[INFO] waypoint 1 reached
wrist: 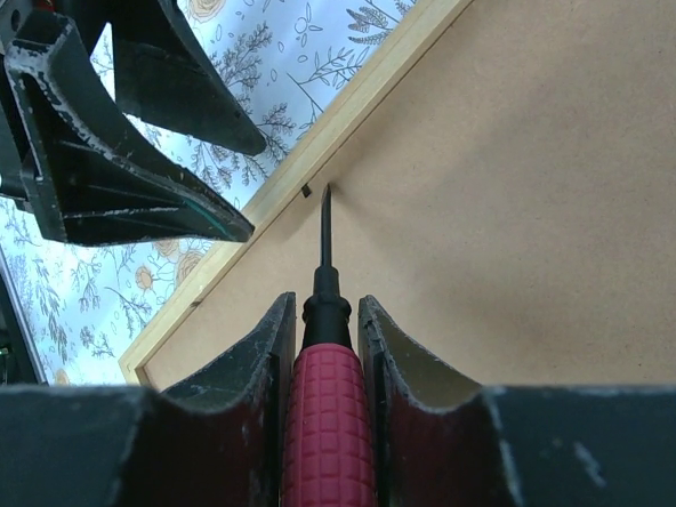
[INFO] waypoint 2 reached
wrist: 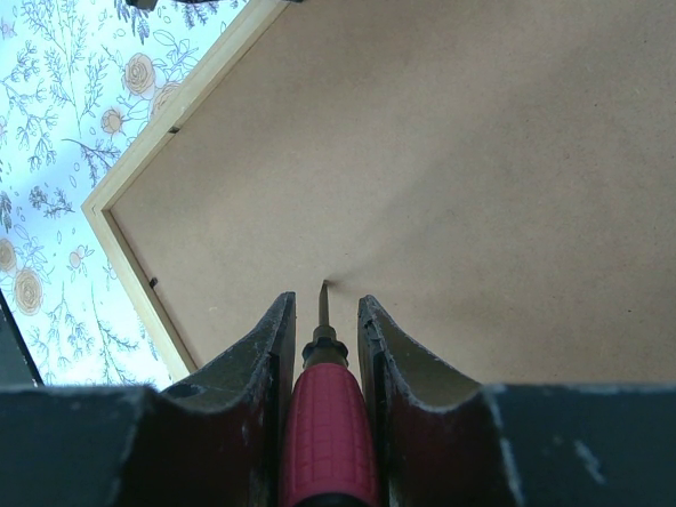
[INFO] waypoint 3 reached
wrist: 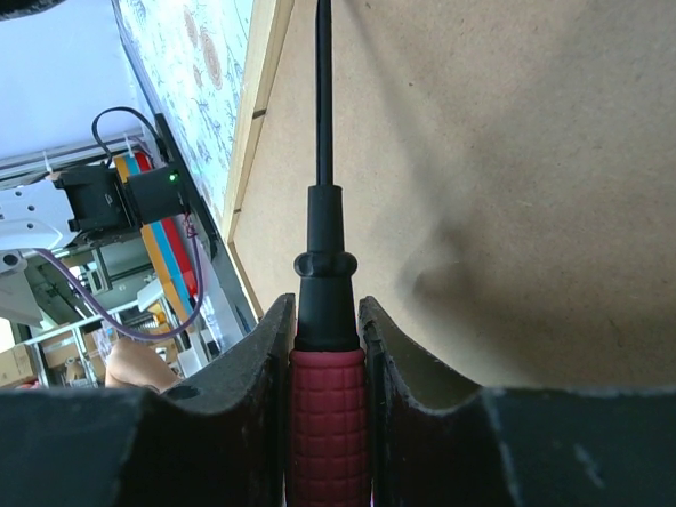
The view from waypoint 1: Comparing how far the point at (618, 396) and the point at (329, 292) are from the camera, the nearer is the point at (618, 396).
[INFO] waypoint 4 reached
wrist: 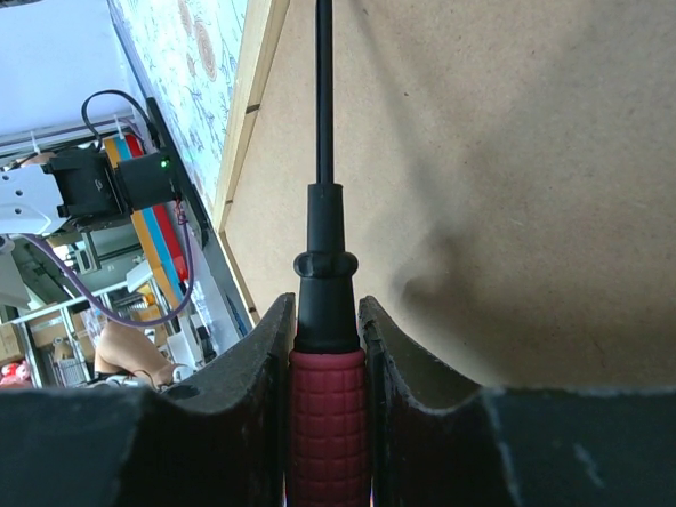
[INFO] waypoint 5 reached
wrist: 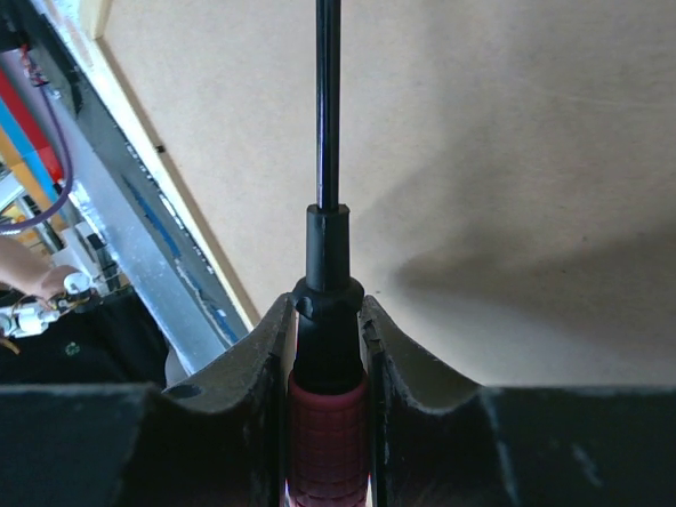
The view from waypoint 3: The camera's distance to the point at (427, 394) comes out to 3 inches.
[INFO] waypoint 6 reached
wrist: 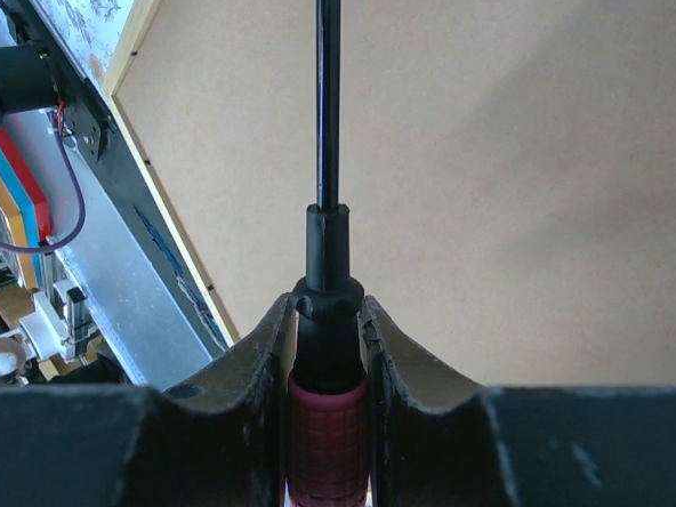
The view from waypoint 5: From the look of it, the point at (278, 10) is 5 inches from the camera.
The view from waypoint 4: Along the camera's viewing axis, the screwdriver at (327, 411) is 4 inches out.
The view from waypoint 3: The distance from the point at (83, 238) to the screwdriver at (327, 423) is 19 inches.
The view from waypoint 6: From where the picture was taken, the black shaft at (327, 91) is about 4 inches away.
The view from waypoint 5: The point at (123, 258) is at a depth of 28 inches.
